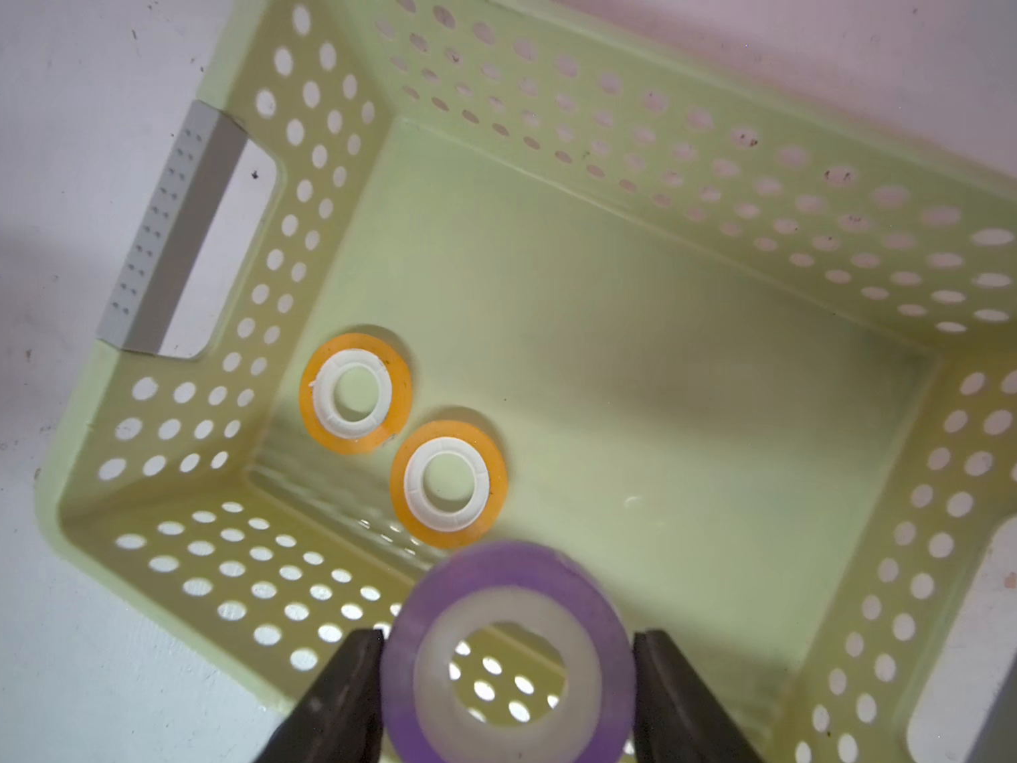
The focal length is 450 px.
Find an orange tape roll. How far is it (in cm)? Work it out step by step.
Location: (352, 349)
Edge pixels: (299, 393), (411, 393)
Size in the image = 411 - 299 = 112 px
Real size ≈ 5.6 cm
Depth = focal length × real size / size in the image = 450 × 5.6 / 112 = 22.5 cm
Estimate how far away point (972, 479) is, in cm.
15.6
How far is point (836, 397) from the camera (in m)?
0.201
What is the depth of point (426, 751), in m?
0.085
